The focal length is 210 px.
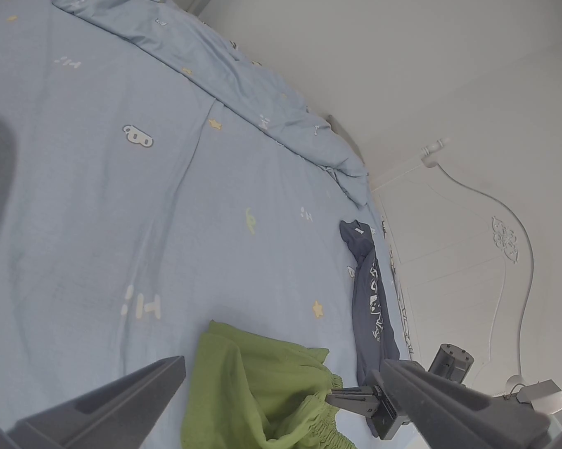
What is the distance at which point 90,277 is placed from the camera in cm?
16.9

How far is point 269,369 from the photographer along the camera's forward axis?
0.241 meters

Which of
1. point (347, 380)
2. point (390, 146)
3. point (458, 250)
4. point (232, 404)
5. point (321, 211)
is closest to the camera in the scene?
point (232, 404)

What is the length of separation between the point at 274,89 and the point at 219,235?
0.597 metres

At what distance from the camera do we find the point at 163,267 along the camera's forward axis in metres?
0.236

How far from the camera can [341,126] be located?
1638 millimetres

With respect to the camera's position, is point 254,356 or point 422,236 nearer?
point 254,356

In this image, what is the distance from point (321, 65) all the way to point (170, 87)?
4.253ft

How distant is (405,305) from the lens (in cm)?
85.6

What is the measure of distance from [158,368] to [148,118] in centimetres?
39.0

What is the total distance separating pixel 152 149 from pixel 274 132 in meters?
0.385

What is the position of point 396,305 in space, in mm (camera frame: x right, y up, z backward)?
(507, -342, -814)

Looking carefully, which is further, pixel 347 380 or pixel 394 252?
pixel 394 252

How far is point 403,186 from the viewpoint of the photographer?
3.823ft

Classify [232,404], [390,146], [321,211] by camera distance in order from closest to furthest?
[232,404] < [321,211] < [390,146]

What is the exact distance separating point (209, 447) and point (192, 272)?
0.205 meters

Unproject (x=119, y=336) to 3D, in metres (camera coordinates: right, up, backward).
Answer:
(-0.164, -0.107, -0.164)

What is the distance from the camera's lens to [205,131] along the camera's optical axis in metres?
0.411

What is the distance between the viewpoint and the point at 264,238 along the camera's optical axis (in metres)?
0.394

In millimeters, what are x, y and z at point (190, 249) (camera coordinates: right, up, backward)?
(-122, -31, -275)

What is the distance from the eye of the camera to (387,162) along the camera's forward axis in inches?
55.78

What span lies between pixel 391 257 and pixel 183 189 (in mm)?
1037

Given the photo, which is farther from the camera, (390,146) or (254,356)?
(390,146)
